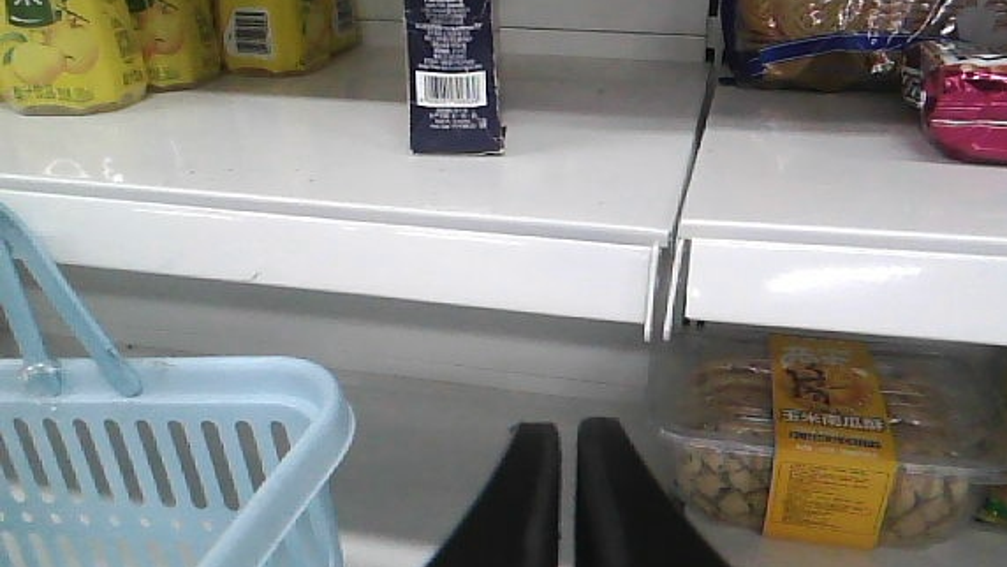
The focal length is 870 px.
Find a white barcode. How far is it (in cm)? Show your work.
Pixel: (435, 88)
Edges: (416, 88), (485, 88)
Apparent span = 485 - 416 = 69 px
Physical span ~ 3.1 cm
Depth = focal length * physical span / apparent span = 870 * 3.1 / 69 = 39.1 cm
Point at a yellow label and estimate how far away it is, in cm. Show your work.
Pixel: (835, 446)
Edges: (776, 439), (893, 443)
Apparent span = sqrt((893 - 776)**2 + (443 - 439)**2) = 117 px
Physical span ~ 7.1 cm
Depth = focal length * physical span / apparent span = 870 * 7.1 / 117 = 52.8 cm
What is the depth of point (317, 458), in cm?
31.1
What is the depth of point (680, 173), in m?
0.39
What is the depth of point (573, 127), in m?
0.46
